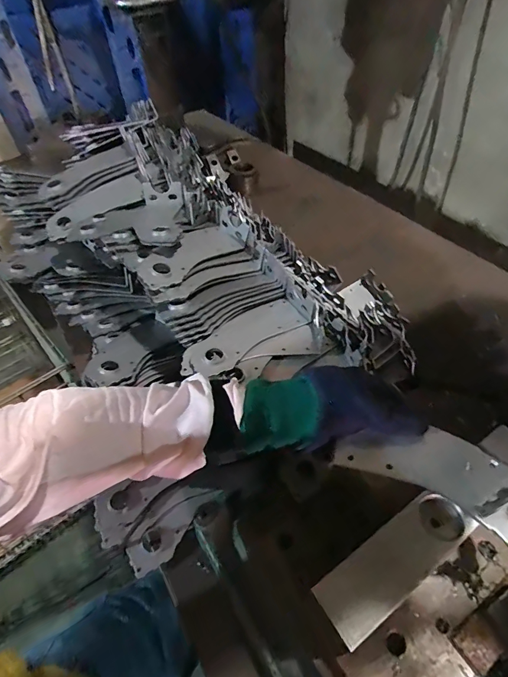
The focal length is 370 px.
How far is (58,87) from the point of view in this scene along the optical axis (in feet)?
3.276

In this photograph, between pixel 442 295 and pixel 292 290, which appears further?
pixel 442 295

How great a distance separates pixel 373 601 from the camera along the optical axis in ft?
0.810

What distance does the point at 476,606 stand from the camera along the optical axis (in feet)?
1.037

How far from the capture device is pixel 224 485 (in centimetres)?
43.8

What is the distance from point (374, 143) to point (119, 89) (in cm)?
102.9

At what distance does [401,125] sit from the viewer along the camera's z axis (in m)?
1.240

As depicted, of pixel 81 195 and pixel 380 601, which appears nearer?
pixel 380 601

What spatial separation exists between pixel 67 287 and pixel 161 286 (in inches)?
11.17

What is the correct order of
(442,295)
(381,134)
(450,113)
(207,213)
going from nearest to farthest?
(207,213) < (442,295) < (450,113) < (381,134)

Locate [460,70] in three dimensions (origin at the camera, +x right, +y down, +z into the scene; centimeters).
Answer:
(55.4, -71.8, 100.1)

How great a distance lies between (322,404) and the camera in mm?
307

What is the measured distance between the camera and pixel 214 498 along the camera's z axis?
0.432m

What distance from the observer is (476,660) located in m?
0.292

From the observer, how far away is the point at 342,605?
24.7cm

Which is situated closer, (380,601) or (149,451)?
(380,601)

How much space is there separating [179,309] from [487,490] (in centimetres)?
35.5

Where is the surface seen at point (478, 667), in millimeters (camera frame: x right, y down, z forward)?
(174, 255, 290)

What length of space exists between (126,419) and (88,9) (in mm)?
1378

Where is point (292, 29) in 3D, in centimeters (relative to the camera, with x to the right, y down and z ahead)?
(15.2, -121.1, 146.6)

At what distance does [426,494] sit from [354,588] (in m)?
0.089

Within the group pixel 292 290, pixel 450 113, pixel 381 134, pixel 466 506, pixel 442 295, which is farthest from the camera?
pixel 381 134

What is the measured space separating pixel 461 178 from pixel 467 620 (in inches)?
47.91
